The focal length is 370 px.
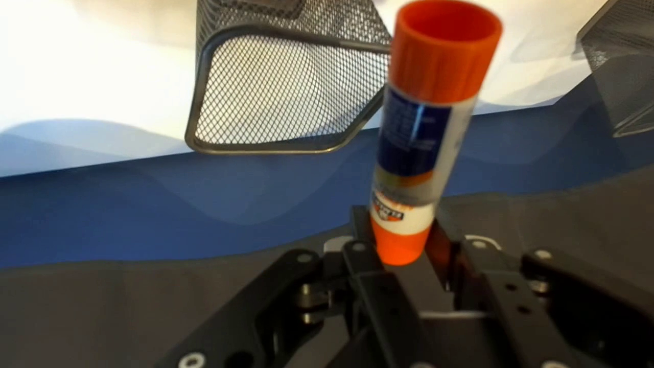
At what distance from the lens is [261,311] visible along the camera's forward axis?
3.71 inches

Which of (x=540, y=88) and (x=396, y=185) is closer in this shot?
(x=396, y=185)

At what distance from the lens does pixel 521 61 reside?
0.395 m

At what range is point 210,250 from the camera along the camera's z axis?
41.3 cm

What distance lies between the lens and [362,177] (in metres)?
0.465

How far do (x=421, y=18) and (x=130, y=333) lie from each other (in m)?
0.280

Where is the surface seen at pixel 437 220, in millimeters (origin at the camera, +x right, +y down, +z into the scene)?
(43, 14, 148)

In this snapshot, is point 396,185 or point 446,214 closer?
point 396,185

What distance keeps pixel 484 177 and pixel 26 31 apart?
1.556 feet

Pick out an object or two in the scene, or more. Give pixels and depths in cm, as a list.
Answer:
- glue stick [419,137]: 11.0 cm

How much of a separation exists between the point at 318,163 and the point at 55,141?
26.6 cm

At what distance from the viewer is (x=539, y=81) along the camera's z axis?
44.2 centimetres

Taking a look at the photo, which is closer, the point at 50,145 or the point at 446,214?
the point at 446,214

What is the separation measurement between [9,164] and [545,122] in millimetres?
640

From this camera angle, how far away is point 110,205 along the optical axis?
40.9 centimetres

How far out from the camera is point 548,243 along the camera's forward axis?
0.296m

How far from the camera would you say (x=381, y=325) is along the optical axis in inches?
3.24

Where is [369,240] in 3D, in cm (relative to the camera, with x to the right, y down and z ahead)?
(1.4, 1.9, 13.2)
